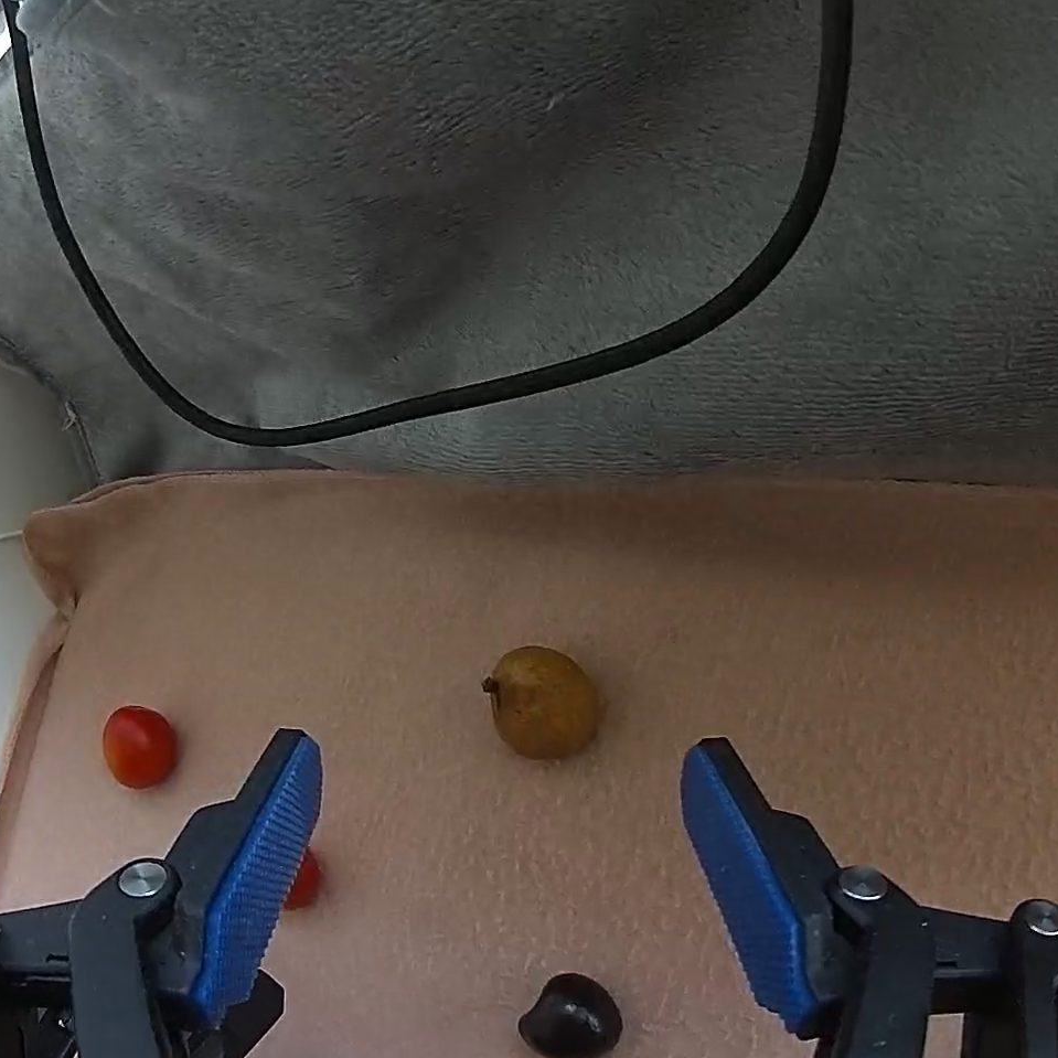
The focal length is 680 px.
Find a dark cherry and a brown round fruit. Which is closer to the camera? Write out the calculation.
Dark cherry: pixel (573, 1023), depth ≈ 13.2 cm
Brown round fruit: pixel (542, 700), depth ≈ 15.8 cm
Comparison: 13.2 < 15.8
Answer: dark cherry
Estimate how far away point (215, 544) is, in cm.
26.3
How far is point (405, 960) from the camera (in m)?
0.168
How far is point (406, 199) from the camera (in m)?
0.112
